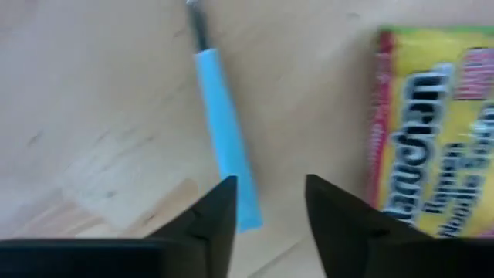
Input: Sideways move to line up with the blue-handled utensil at pixel (224, 151), please.
A: 21 mm to the left
B: 21 mm to the right
Output: A: 21 mm to the left
Input: How far forward, along the gripper's axis, is the blue-handled utensil at pixel (224, 151) from the tips of the jaws?
Output: 6 mm
Input: How far vertically does the blue-handled utensil at pixel (224, 151) sit from the gripper's forward line, in the gripper's own frame?
Output: 14 mm up
